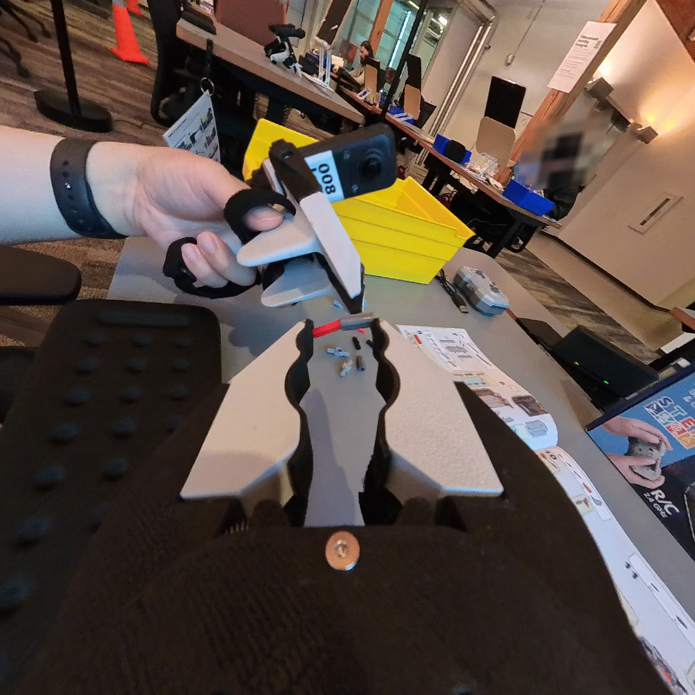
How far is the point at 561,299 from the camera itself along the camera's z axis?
3.489 meters

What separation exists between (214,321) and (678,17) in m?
7.643

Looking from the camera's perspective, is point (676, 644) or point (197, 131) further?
point (197, 131)

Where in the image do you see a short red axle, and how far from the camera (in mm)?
(326, 331), 143 mm

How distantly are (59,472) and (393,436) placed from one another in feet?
0.518

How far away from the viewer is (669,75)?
4632 millimetres

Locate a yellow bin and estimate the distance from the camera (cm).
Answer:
[398, 225], 37.4 cm

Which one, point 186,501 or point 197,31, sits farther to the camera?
point 197,31

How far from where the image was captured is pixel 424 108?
3695mm

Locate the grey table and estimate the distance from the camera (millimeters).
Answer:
(338, 432), 229 millimeters

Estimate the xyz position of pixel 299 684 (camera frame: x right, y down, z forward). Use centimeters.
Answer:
(-0.6, 4.3, 3.7)

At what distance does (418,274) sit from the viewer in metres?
0.463

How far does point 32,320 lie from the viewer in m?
0.911

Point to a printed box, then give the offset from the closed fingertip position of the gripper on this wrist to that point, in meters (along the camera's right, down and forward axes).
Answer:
(658, 443), offset (0.325, 0.114, 0.151)

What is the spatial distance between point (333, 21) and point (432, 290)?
1.800 meters

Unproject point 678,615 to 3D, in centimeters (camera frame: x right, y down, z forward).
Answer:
(26.0, 21.0, 22.9)

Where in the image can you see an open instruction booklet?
(489, 395)

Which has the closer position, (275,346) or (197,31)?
(275,346)

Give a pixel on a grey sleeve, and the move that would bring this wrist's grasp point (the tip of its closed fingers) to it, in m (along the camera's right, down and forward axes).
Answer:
(355, 322), offset (0.006, 0.001, -0.013)

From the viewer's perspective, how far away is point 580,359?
47.4 centimetres

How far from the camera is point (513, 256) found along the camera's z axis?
4.065m

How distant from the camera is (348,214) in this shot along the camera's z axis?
34.2 cm

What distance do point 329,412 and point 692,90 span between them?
8.622 metres
